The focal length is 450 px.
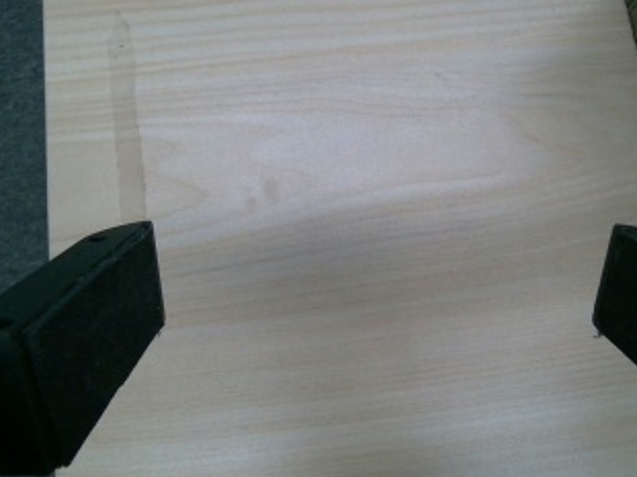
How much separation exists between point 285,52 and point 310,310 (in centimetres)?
10.4

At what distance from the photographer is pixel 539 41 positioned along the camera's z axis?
0.178 m

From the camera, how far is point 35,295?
6.7 centimetres

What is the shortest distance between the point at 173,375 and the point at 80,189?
0.079m

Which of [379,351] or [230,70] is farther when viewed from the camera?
[230,70]

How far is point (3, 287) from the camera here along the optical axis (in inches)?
32.79

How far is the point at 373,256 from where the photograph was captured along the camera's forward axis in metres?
0.167

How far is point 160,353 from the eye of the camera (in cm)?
16.4

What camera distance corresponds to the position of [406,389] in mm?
158

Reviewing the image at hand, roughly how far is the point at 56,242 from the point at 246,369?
3.40 inches

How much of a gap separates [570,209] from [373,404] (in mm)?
106

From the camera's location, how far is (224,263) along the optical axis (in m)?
0.169

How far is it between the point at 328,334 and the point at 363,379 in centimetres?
2.0

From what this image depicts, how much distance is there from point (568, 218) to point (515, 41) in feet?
0.251

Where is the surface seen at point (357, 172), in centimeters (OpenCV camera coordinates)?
(1.5, -2.5, 17.2)

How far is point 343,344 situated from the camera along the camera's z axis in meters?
0.162

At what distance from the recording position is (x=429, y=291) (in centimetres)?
16.4

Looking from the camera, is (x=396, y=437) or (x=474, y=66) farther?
(x=474, y=66)

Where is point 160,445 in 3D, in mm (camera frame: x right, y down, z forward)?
(-55, 72, 159)

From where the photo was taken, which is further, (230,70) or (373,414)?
(230,70)

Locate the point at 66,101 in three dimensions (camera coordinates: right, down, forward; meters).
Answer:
(-0.100, -0.055, 0.182)
